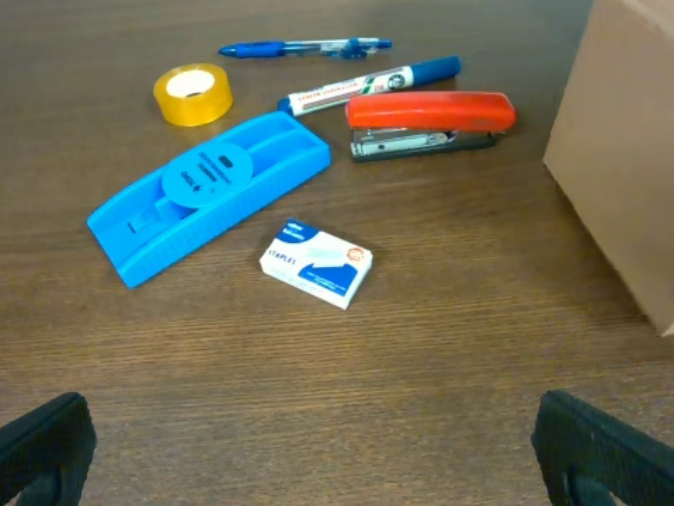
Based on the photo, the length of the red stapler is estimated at 10 cm.
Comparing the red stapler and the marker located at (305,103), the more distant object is the marker.
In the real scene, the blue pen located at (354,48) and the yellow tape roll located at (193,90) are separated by 13 cm, point to point.
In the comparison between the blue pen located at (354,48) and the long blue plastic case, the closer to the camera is the long blue plastic case.
